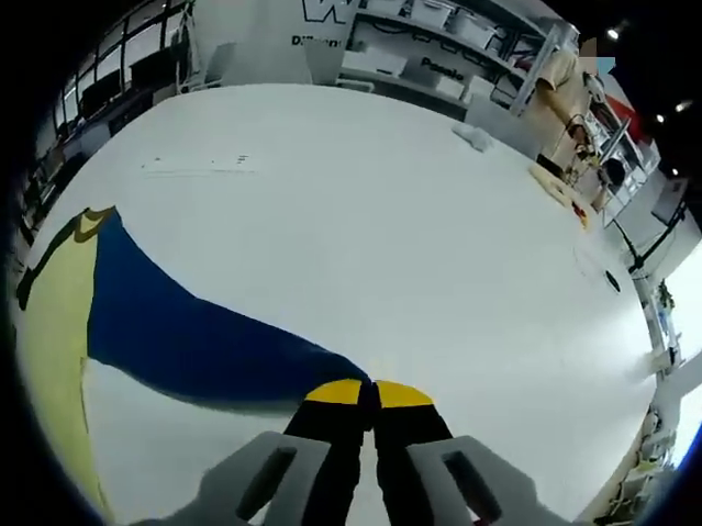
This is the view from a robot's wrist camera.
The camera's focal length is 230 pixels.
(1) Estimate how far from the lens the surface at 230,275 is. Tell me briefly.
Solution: The depth at the surface at 230,275 is 0.195 m.
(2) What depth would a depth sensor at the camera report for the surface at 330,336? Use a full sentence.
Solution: The surface at 330,336 has a depth from the camera of 0.181 m.
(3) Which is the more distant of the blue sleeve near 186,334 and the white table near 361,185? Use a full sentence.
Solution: Comparing the blue sleeve near 186,334 with the white table near 361,185, the object at greater depth is the white table.
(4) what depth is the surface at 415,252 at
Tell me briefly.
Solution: The depth at the surface at 415,252 is 0.251 m.
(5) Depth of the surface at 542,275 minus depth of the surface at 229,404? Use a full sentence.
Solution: Relative to the camera, the surface at 542,275 is deeper than the surface at 229,404 by 0.150 m.
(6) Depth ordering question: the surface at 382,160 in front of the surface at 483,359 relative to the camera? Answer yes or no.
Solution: No.
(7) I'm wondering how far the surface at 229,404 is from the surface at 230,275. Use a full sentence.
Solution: The vector from the surface at 230,275 to the surface at 229,404 has a length of 0.115 m.
